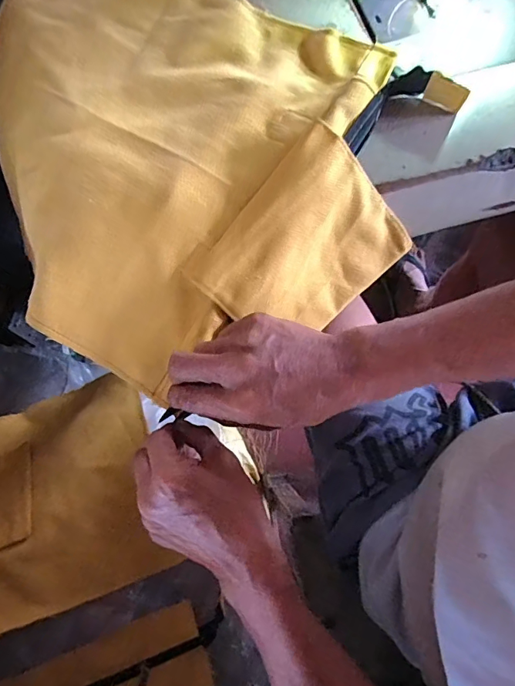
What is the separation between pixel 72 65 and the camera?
39.9cm

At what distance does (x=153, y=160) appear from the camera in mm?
367

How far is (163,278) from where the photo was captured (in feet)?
1.187

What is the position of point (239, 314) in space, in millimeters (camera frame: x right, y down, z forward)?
(-16, -22, 357)

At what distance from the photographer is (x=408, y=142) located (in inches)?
16.08

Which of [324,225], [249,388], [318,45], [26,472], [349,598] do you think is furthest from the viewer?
[26,472]

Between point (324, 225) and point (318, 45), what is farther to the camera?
point (318, 45)

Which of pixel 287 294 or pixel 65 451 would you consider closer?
pixel 287 294

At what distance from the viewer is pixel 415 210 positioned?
1.346ft

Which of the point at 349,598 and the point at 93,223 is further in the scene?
the point at 349,598

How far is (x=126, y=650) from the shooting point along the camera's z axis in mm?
564

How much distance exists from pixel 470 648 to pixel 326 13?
0.537 metres

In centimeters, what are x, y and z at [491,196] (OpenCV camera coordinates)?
(20.5, -12.9, 41.8)

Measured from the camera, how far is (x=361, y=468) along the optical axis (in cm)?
46.7

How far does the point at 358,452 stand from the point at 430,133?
306 mm

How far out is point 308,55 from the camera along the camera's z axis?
41.9 centimetres

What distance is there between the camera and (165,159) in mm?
367

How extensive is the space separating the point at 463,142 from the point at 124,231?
303mm

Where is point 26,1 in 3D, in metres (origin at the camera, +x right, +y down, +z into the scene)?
(-0.226, -0.331, 0.430)

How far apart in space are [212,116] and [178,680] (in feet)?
2.122

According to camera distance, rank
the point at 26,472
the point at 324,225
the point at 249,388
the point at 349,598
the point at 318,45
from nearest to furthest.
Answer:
the point at 249,388
the point at 324,225
the point at 318,45
the point at 349,598
the point at 26,472

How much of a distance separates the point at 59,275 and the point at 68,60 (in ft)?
0.683
